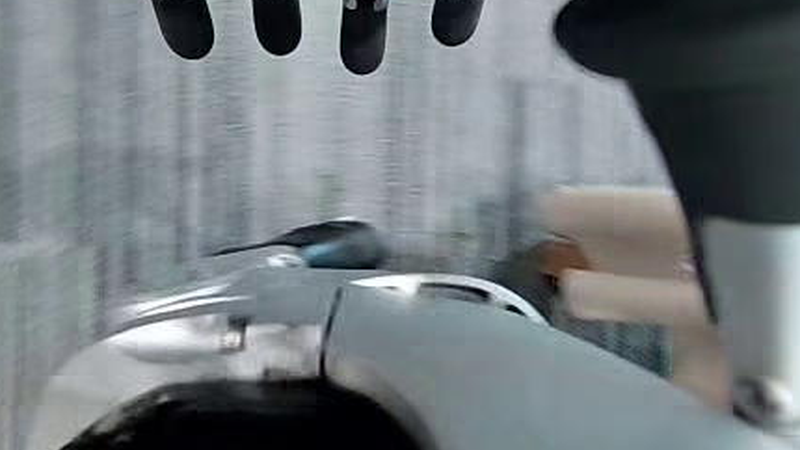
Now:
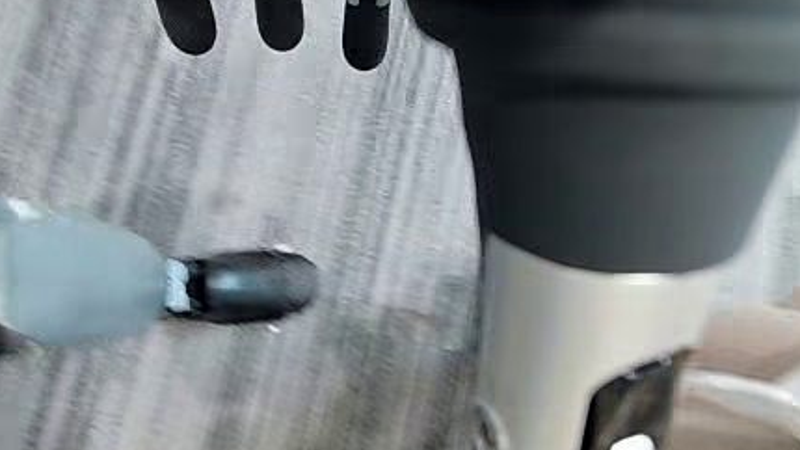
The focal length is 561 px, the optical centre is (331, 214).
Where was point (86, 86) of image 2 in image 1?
[135, 84]
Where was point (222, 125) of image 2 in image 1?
[263, 97]
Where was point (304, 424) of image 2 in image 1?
hidden
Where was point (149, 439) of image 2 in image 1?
hidden
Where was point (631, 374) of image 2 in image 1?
moved
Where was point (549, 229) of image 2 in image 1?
on the gripper
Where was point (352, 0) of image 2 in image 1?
on the gripper
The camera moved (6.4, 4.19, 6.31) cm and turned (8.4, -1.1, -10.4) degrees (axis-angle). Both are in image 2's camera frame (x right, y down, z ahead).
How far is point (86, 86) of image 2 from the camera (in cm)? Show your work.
Same point in image 1: (135, 84)
Lens distortion: small
Corrected for the turn = (135, 84) rotated by (-8.4, 1.1, 10.4) degrees = (170, 138)
Disparity in x = 170 - 86 = 84 px
Pixels from centre = 170 - 331 = -161 px
Depth = (focal length × move right - pixels from centre × move ahead) / disparity = (561 × 6.4 - (-161) × 6.31) / 84 = (3590.4 - (-1015.91)) / 84 = 4606.31 / 84 = 54.8 cm
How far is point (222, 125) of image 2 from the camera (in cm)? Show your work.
Same point in image 1: (263, 97)
Lens distortion: small
Corrected for the turn = (263, 97) rotated by (-8.4, 1.1, 10.4) degrees = (290, 171)
Disparity in x = 290 - 222 = 68 px
Pixels from centre = 290 - 331 = -41 px
Depth = (focal length × move right - pixels from centre × move ahead) / disparity = (561 × 6.4 - (-41) × 6.31) / 68 = (3590.4 - (-258.71)) / 68 = 3849.11 / 68 = 56.6 cm
